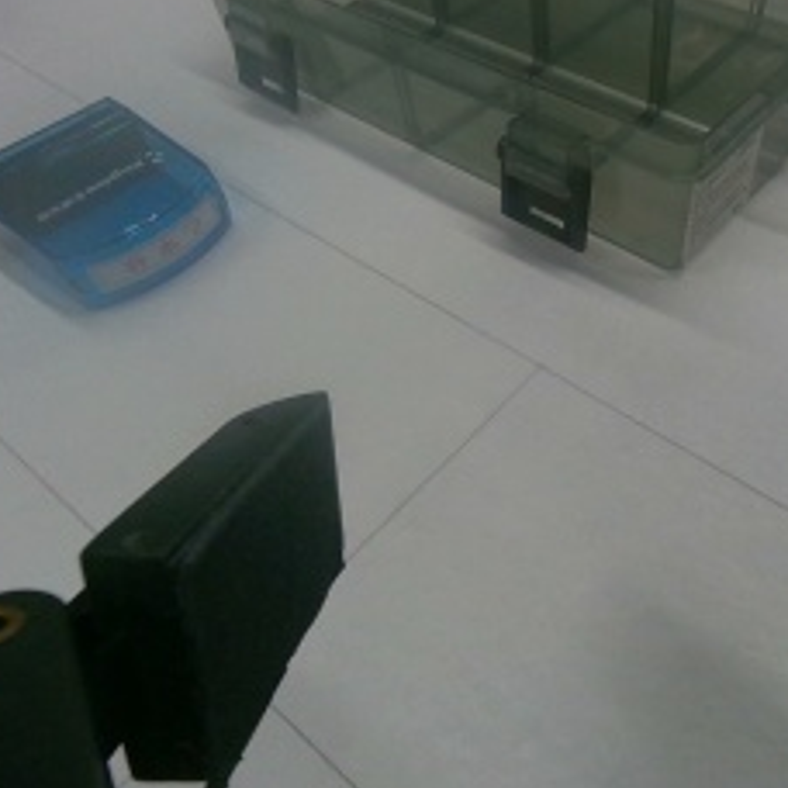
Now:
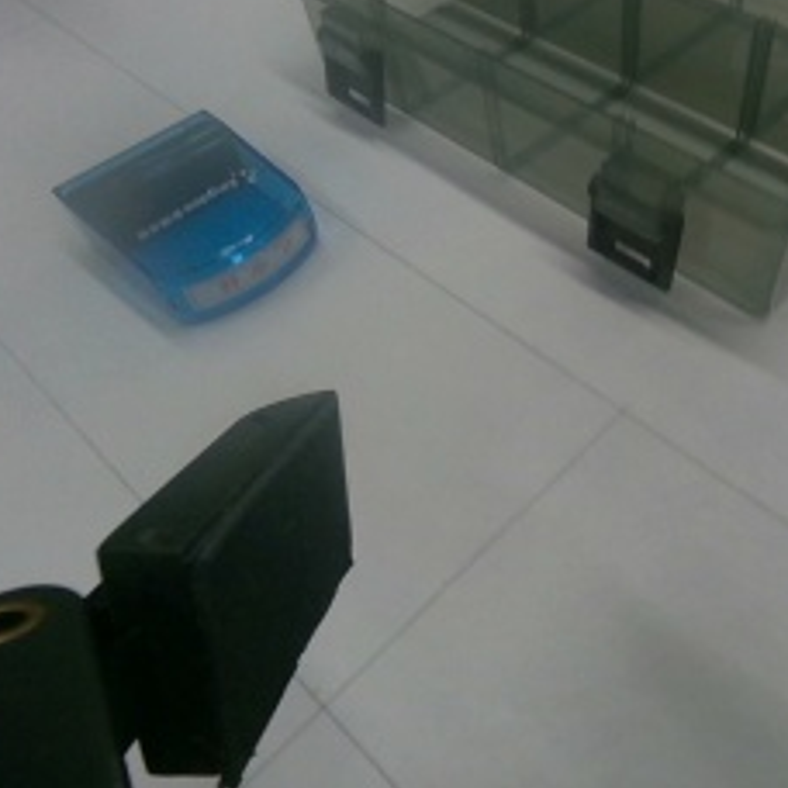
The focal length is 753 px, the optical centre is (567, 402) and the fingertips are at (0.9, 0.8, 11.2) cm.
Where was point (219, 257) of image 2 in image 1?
[123, 235]
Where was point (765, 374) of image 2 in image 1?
[682, 326]
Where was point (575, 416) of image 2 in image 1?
[494, 374]
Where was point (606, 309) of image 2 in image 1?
[522, 272]
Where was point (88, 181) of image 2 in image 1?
out of view
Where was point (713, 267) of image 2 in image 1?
[624, 224]
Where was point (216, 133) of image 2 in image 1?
[120, 118]
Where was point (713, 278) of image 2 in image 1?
[626, 235]
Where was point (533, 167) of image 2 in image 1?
[449, 143]
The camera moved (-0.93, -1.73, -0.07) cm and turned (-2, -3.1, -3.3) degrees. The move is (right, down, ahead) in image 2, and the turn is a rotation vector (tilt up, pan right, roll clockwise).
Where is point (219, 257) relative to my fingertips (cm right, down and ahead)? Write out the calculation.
Same point in image 1: (123, 235)
Lens distortion: small
Without the rotation = (123, 235) rotated by (2, 3.1, 3.3) degrees = (183, 189)
Parallax in y = 189 - 257 = -68 px
Pixels from centre = 189 - 402 = -213 px
Depth = (focal length * move down - pixels from centre * move ahead) / parallax = (753 * (-1.73) - (-213) * (-0.07)) / (-68) = (-1302.69 - 14.91) / (-68) = -1317.6 / (-68) = 19.4 cm
Right of the camera = (x - centre x) * depth / focal length = (219 - 567) * 19.4 / 753 = -9.0 cm
Down from the camera = (y - centre y) * depth / focal length = (257 - 402) * 19.4 / 753 = -3.7 cm
From the fingertips = (right, down, depth) - fingertips = (-9.0, -3.7, 19.4) - (0.9, 0.8, 11.2) = (-9.9, -4.5, 8.2) cm
If I closed now, would that point be between the fingertips? no
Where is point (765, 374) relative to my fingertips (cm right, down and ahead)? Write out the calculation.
Same point in image 1: (682, 326)
Lens distortion: small
Without the rotation = (682, 326) rotated by (2, 3.1, 3.3) degrees = (730, 306)
Parallax in y = 306 - 374 = -68 px
Pixels from centre = 306 - 402 = -96 px
Depth = (focal length * move down - pixels from centre * move ahead) / parallax = (753 * (-1.73) - (-96) * (-0.07)) / (-68) = (-1302.69 - 6.72) / (-68) = -1309.41 / (-68) = 19.3 cm
Right of the camera = (x - centre x) * depth / focal length = (765 - 567) * 19.3 / 753 = 5.1 cm
Down from the camera = (y - centre y) * depth / focal length = (374 - 402) * 19.3 / 753 = -0.7 cm
From the fingertips = (right, down, depth) - fingertips = (5.1, -0.7, 19.3) - (0.9, 0.8, 11.2) = (4.2, -1.5, 8.1) cm
If I closed now, would that point be between the fingertips? no
